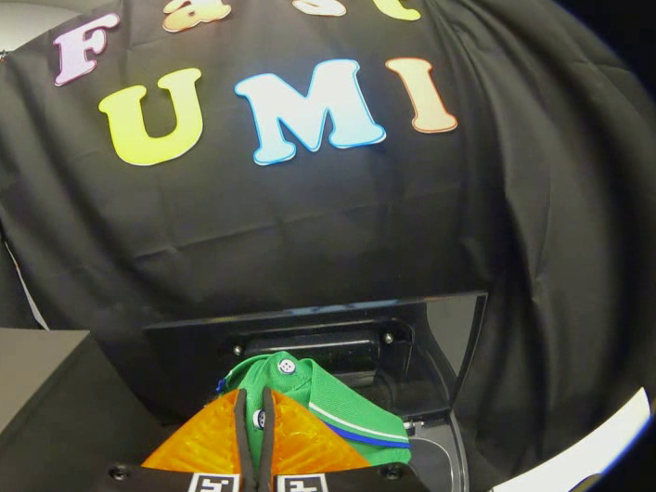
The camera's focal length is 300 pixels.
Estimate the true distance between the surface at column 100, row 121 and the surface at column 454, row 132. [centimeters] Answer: About 107.8 centimeters, straight-line.
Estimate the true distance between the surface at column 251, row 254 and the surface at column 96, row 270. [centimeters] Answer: About 51.3 centimeters, straight-line.
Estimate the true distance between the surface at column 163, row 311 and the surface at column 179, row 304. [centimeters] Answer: About 6.8 centimeters, straight-line.
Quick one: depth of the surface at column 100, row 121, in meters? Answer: I'd say 0.660 meters.
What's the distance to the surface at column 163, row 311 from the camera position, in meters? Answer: Approximately 0.839 meters.
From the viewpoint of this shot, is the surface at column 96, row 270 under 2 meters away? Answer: Yep.
